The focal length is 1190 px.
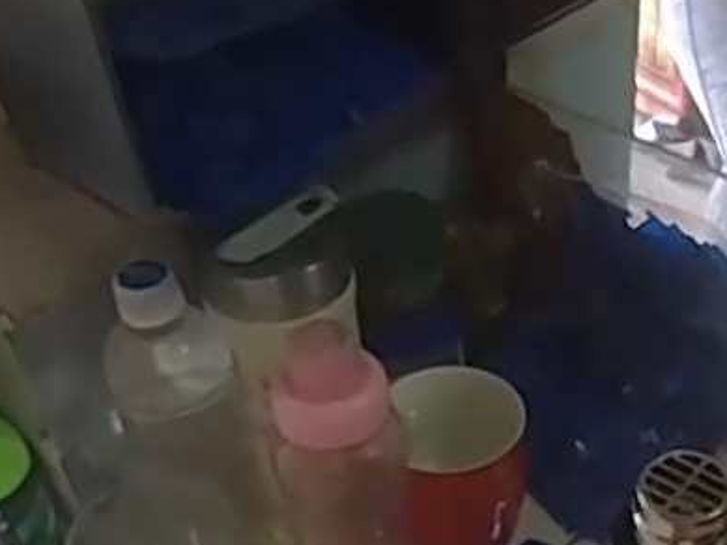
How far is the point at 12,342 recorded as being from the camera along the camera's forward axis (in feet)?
2.098

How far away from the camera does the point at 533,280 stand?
2.564ft

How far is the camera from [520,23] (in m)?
0.641

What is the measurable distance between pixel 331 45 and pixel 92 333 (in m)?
0.218

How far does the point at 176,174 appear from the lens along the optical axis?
0.513 metres

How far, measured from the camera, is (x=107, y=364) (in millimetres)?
653

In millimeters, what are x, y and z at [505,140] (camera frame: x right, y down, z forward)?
(93, -85, 777)

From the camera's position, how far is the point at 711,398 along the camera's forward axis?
69.4 centimetres

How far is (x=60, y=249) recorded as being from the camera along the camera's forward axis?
62.7cm

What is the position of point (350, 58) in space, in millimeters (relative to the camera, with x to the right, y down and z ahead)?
(-4, -95, 551)

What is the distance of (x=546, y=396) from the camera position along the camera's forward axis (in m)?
0.786

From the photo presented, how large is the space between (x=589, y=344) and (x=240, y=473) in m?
0.239

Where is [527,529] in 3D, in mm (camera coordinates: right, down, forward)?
(100, 157, 712)

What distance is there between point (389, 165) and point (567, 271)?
143 millimetres

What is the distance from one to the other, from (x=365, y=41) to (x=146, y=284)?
16.8 cm

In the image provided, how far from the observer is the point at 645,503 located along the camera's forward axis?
1.337 ft
